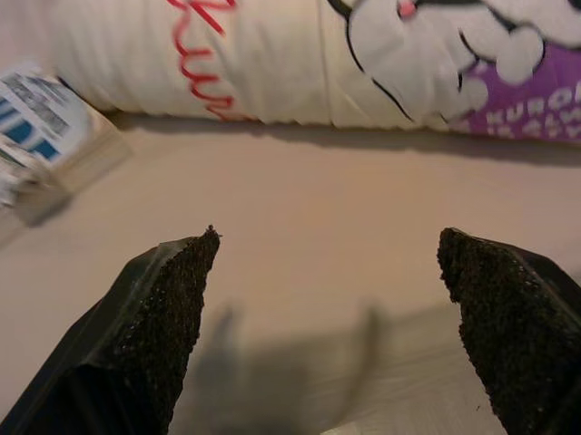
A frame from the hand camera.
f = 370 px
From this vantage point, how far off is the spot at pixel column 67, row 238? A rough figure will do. 217 millimetres
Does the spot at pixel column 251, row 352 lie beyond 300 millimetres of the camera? No
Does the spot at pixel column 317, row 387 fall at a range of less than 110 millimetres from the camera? No
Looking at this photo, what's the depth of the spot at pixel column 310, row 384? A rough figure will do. 195 millimetres
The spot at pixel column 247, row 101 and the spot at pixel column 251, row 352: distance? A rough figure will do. 150 millimetres
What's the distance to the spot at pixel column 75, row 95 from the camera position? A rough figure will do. 249 millimetres
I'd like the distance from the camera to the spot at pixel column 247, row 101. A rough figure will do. 230 millimetres
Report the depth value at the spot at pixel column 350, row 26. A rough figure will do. 195 millimetres
